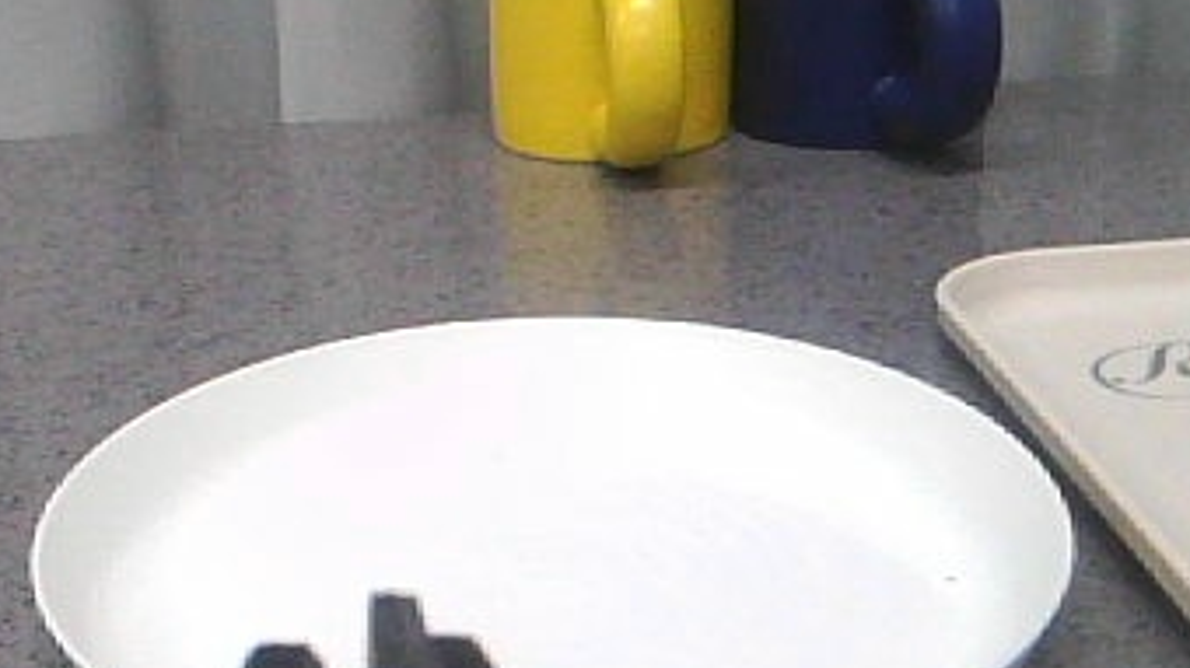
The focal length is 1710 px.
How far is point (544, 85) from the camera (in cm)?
60.6
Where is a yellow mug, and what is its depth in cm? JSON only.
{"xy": [610, 5], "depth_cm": 55.9}
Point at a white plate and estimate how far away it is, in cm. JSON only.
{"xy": [750, 564], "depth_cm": 32.4}
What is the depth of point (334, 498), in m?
0.361
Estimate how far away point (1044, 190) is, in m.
0.537
